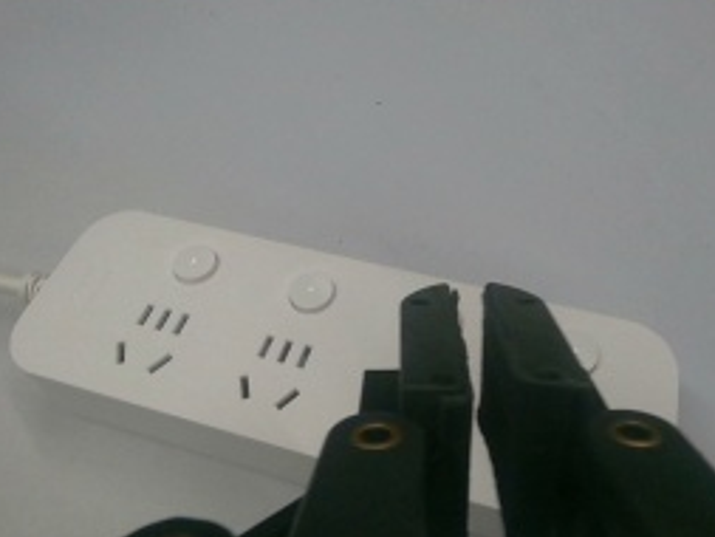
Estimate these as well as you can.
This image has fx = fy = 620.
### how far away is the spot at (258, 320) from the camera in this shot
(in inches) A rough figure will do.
8 inches.

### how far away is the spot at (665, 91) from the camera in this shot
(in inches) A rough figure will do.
11 inches.

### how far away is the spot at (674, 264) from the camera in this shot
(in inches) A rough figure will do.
9 inches.

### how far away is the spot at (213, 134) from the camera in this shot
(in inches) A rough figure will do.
12 inches.

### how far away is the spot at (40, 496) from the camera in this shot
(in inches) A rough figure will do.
8 inches.

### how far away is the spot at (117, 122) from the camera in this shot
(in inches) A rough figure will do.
12 inches.

